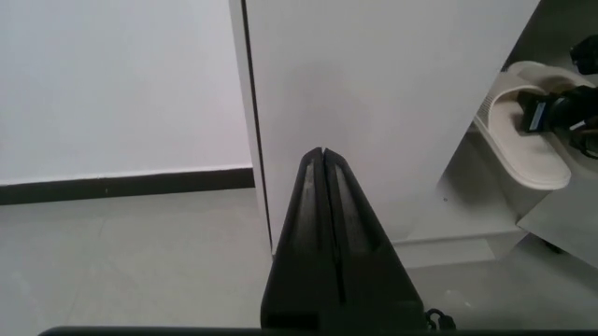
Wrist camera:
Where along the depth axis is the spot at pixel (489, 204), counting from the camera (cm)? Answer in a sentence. The estimated depth of the spot at pixel (489, 204) from the camera is 55.1 cm.
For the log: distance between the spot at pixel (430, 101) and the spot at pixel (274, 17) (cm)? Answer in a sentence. The actual distance between the spot at pixel (430, 101) and the spot at pixel (274, 17) is close to 16.6 cm.
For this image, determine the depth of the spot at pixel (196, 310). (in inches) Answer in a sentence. From the lens, the spot at pixel (196, 310) is about 22.1 in away.
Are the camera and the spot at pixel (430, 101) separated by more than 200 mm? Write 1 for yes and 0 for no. 1
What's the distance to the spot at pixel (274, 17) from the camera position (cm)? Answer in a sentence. The spot at pixel (274, 17) has a depth from the camera of 21.5 cm.
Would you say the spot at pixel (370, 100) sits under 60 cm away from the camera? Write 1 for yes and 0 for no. 1
